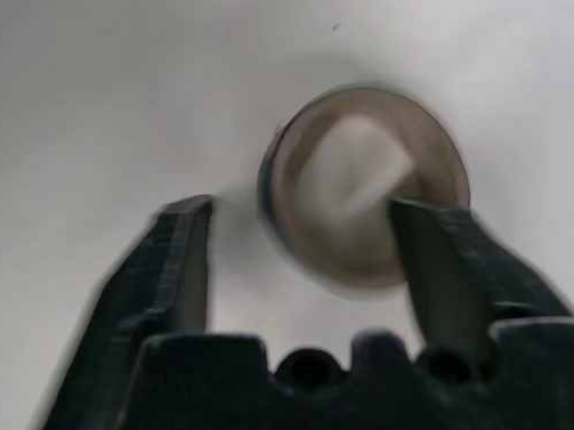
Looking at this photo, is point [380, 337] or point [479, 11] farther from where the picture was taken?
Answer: point [479, 11]
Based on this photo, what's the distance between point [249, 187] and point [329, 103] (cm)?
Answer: 3
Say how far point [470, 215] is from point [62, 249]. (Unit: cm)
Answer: 9
